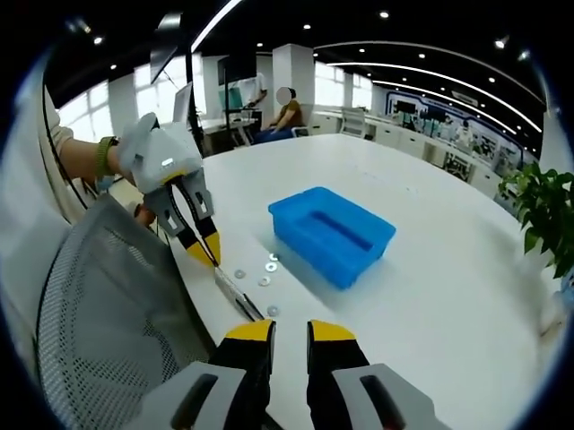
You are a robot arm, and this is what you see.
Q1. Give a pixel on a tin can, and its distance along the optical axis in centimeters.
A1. The camera can't see the tin can from here.

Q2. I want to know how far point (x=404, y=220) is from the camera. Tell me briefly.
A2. Roughly 35.5 cm from the viewpoint.

